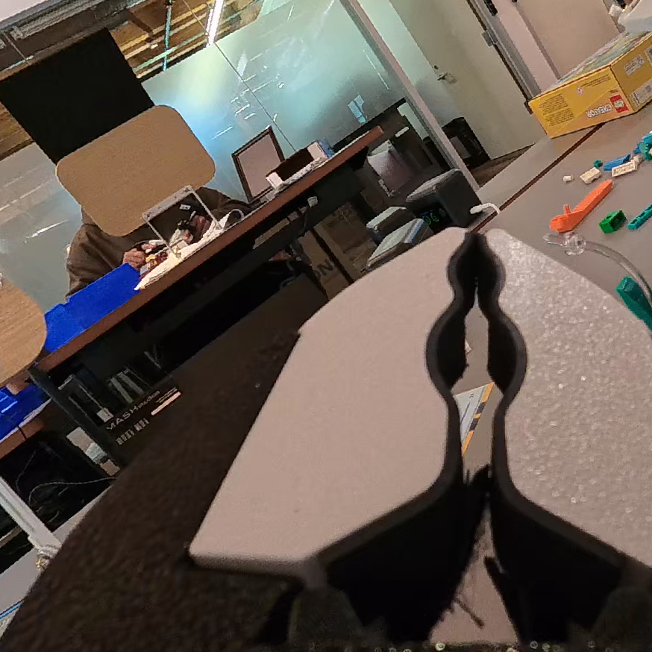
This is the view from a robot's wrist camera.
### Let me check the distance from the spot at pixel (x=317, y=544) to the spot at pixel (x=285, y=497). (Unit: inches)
0.3 inches

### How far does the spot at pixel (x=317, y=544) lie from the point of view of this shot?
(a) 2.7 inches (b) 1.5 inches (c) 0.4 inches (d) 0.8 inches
a

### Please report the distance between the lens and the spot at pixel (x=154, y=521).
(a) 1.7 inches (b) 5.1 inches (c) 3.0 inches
c

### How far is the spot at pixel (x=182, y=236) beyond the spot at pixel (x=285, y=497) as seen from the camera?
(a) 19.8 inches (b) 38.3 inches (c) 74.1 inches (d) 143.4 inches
c

